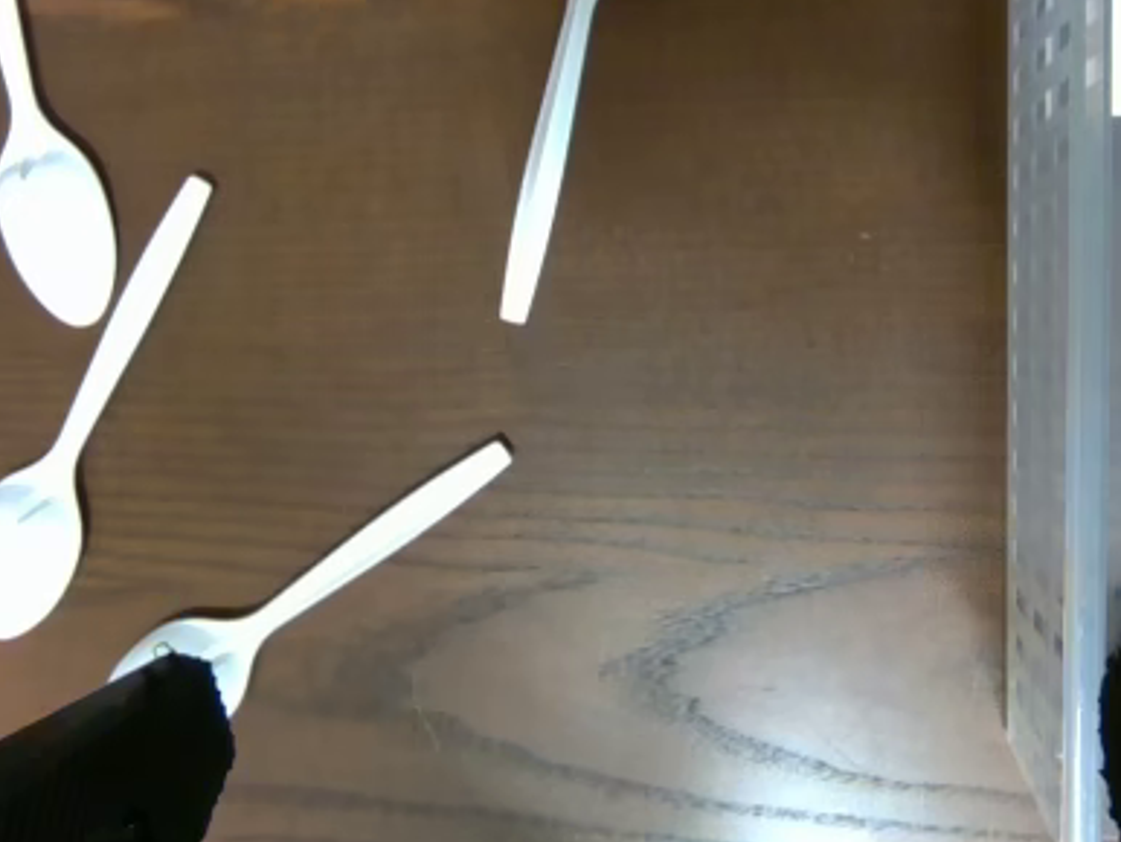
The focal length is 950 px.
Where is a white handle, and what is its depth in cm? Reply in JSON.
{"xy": [152, 277], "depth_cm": 30.0}
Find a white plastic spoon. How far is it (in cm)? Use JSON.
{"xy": [460, 480], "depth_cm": 29.6}
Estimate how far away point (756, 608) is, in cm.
29.3
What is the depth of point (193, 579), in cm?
30.6
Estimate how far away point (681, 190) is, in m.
0.29
